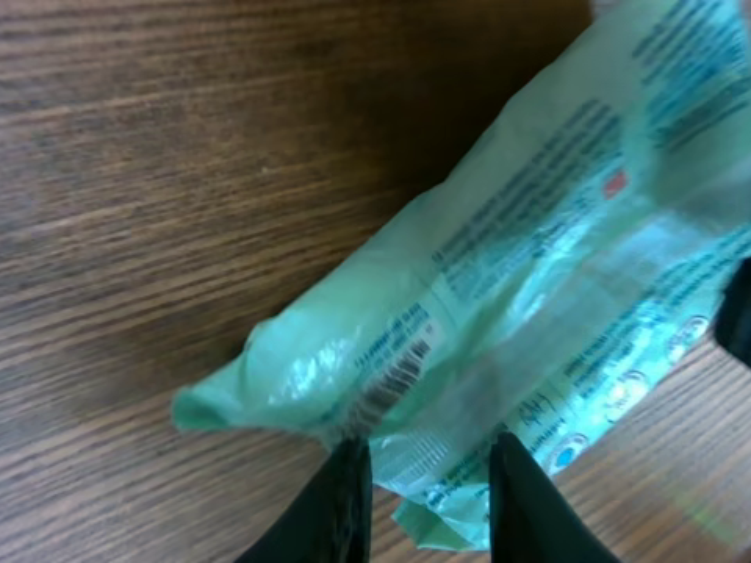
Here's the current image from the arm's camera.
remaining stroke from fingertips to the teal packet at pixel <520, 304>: 0.015 meters
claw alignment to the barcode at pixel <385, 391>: Left by 0.008 meters, then up by 0.013 meters
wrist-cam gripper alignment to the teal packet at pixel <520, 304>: Right by 0.018 meters, then up by 0.026 meters
